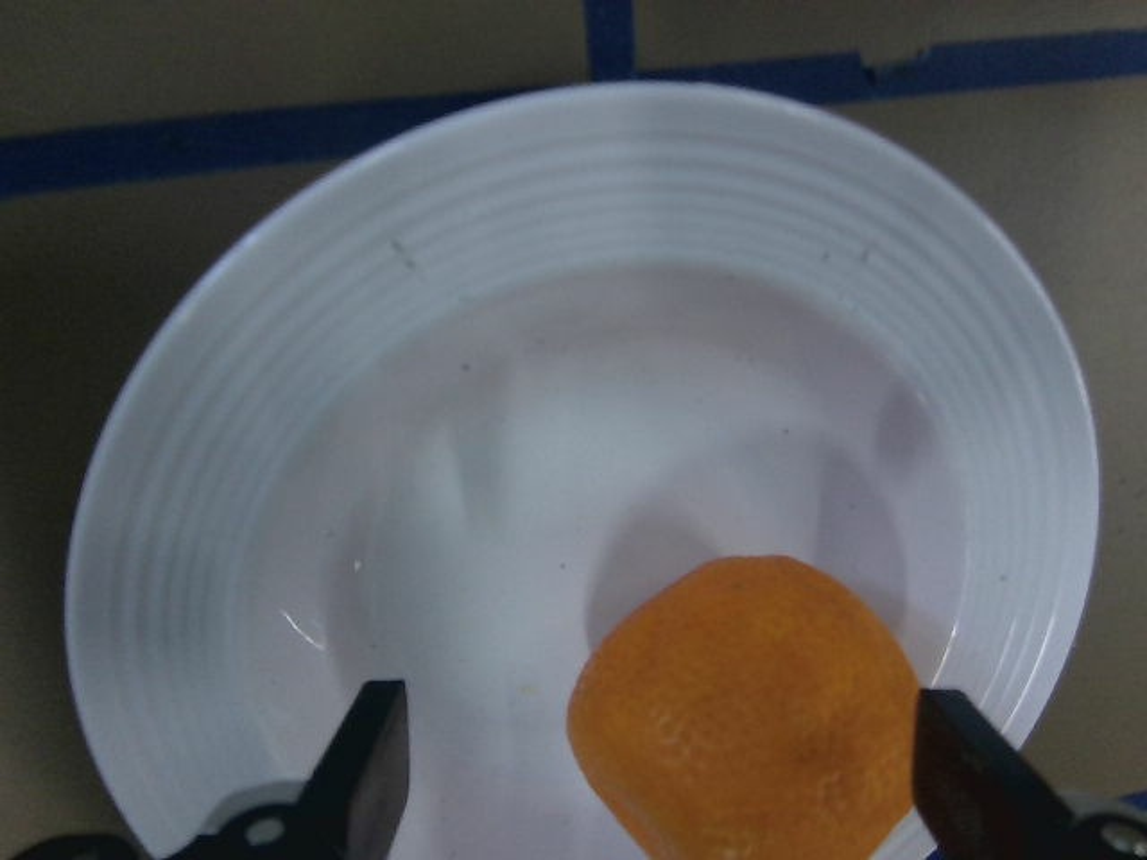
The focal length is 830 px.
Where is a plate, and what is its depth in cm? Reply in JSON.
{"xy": [586, 341], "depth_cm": 18.2}
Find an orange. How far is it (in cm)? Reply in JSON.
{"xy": [742, 715], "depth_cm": 17.9}
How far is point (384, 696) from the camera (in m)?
0.138
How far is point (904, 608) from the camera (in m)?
0.224
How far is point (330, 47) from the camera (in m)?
0.175
